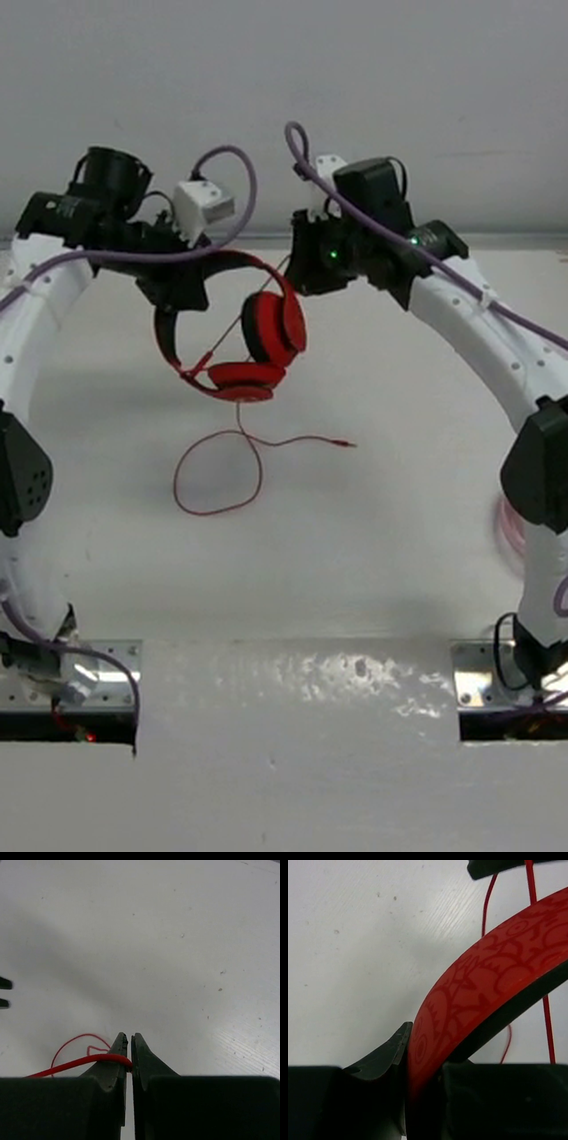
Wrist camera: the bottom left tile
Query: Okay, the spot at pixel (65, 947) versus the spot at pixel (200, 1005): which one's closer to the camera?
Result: The spot at pixel (200, 1005) sits closer.
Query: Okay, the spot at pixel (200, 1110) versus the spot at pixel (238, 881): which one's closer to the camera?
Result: The spot at pixel (200, 1110) sits closer.
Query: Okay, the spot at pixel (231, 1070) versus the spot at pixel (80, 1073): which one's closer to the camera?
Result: The spot at pixel (231, 1070) sits closer.
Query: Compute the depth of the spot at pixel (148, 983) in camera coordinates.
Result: It's about 39.4 centimeters away.
